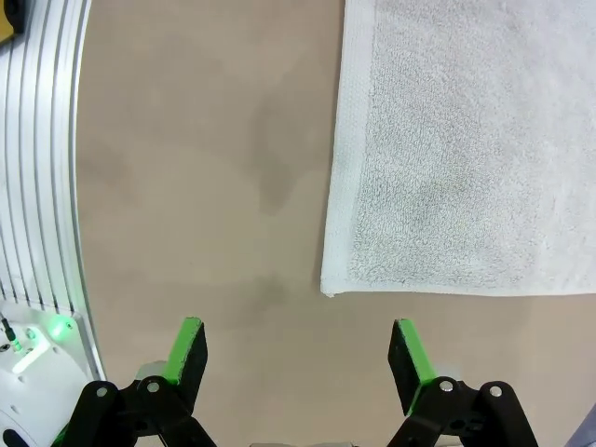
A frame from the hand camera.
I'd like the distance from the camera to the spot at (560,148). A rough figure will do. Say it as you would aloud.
one hundred eighty-five millimetres
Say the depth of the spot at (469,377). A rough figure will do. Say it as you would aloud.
two hundred forty-two millimetres
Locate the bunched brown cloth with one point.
not visible
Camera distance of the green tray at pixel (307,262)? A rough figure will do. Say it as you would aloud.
no green tray visible
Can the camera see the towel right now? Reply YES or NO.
YES
